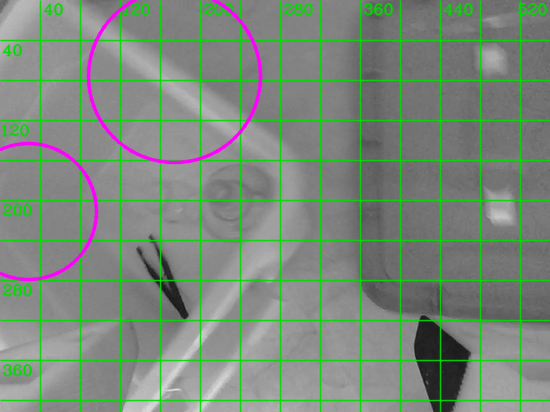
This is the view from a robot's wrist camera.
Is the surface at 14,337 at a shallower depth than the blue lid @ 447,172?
Yes

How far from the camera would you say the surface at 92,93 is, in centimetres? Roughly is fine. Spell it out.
Thirty-eight centimetres

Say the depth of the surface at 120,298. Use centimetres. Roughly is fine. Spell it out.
Thirty-five centimetres

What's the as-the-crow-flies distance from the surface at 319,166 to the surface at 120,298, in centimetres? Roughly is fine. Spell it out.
Twenty-five centimetres

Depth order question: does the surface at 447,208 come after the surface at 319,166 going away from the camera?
No

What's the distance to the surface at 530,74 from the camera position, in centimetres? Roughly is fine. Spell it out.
Thirty centimetres

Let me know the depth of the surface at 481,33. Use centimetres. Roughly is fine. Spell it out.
Thirty-three centimetres

